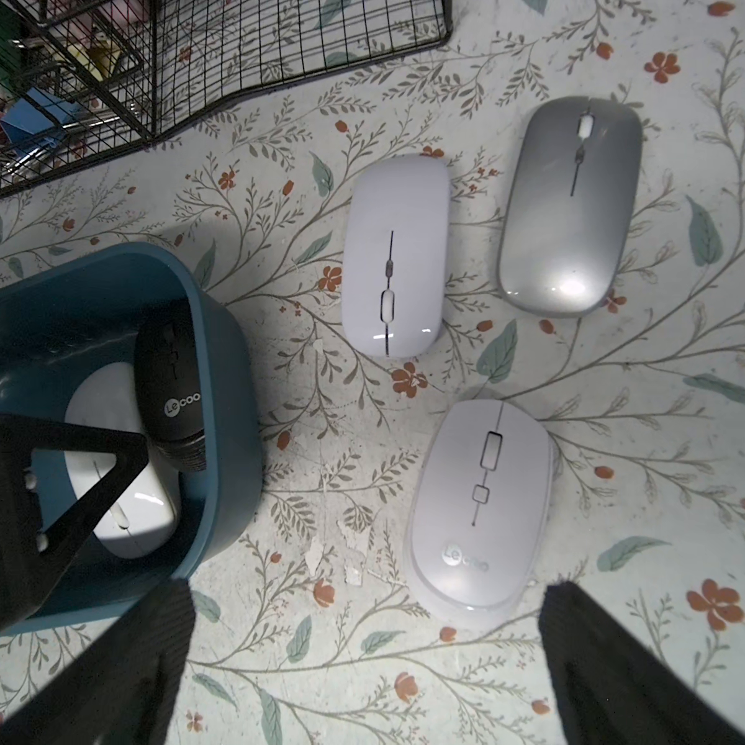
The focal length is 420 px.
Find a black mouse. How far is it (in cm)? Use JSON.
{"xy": [167, 358], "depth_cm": 24.1}
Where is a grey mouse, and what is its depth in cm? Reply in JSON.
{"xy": [568, 215], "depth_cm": 20.4}
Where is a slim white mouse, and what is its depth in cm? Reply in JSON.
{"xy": [482, 500], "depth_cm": 18.8}
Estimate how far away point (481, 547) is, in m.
0.183
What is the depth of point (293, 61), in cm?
29.7
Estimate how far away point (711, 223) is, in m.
0.209
